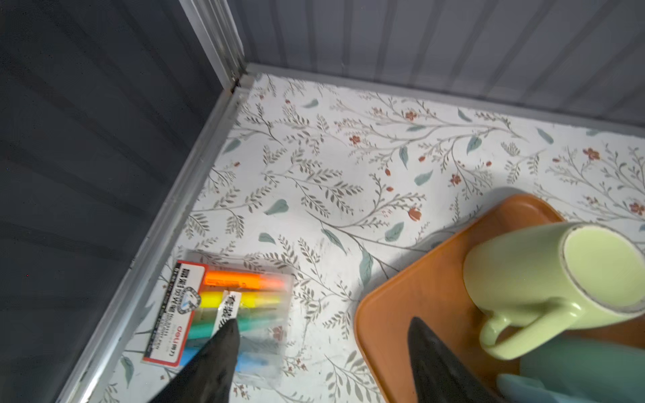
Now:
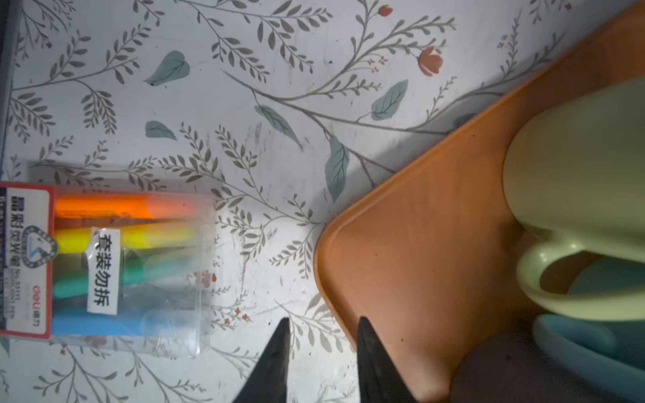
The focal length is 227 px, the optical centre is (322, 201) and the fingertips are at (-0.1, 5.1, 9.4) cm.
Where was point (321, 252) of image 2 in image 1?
[357, 318]
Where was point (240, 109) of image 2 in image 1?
[312, 230]
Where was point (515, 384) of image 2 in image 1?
out of view
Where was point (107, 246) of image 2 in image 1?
[231, 303]
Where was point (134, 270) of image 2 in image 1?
[243, 321]
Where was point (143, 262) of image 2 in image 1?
[249, 316]
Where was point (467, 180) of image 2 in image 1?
[443, 279]
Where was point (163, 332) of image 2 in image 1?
[251, 369]
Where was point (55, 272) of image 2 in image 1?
[194, 318]
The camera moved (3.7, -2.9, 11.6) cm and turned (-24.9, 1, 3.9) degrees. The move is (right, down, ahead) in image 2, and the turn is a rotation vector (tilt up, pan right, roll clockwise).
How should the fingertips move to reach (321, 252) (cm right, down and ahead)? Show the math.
In image 1: (357, 318)
Lens distortion: small, but non-square pixels can throw off triangulation
Depth ≈ 14.6 cm
Right of the camera ≈ -0.1 cm
Down from the camera ≈ 3.0 cm
From the fingertips = (right, down, depth) − fingertips = (-0.1, 3.0, 14.6) − (-0.1, 5.1, 9.4) = (0.0, -2.1, 5.2) cm
If I closed now, would that point be between the fingertips? no
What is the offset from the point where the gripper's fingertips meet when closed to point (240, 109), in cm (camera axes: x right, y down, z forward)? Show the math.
In image 1: (312, 230)
Lens distortion: small
Corrected for the turn = (312, 230) rotated by (24.9, -1, -3.9) degrees = (306, 130)
Shift in x = 306 − 240 = 66 px
Pixels from centre = 306 − 322 = -16 px
Depth = (focal length × move right − pixels from centre × move ahead) ÷ shift = (227 × 3.7 − (-16) × 11.6) ÷ 66 = (839.9 − (-185.6)) ÷ 66 = 1025.5 ÷ 66 = 15.5 cm
Right of the camera ≈ -5.7 cm
Down from the camera ≈ -6.0 cm
From the fingertips = (right, down, depth) − fingertips = (-5.7, -6.0, 15.5) − (-0.1, 5.1, 9.4) = (-5.6, -11.1, 6.1) cm
If I closed now, would that point be between the fingertips? no
